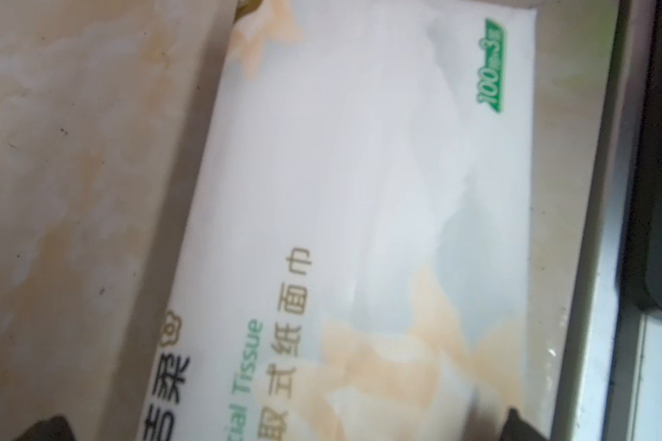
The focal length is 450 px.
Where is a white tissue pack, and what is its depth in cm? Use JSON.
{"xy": [337, 376], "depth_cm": 9.7}
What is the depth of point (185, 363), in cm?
10.2
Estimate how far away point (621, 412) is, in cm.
15.0
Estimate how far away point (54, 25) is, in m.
0.191
